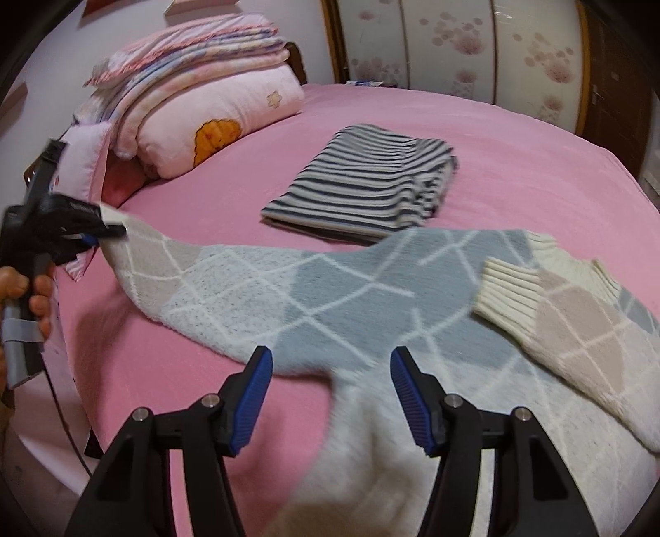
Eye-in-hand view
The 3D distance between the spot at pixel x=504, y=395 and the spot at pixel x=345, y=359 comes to 13.1 centimetres.
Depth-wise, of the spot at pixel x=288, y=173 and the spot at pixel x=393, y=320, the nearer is the spot at pixel x=393, y=320.
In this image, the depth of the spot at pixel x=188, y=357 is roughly 21.3 centimetres.
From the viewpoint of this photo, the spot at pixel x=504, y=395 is 14.5 centimetres away.
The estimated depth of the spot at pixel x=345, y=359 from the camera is 18.6 centimetres.
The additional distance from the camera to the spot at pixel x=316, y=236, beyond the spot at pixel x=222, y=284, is 4.5 centimetres.
